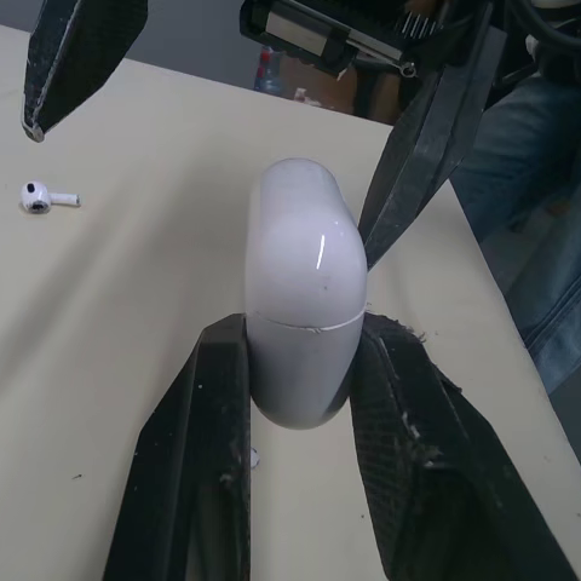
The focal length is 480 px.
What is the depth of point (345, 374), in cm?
7.9
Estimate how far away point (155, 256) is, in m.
0.24
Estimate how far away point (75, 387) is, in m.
0.17
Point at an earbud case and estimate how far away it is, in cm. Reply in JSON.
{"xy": [301, 242], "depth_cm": 7.2}
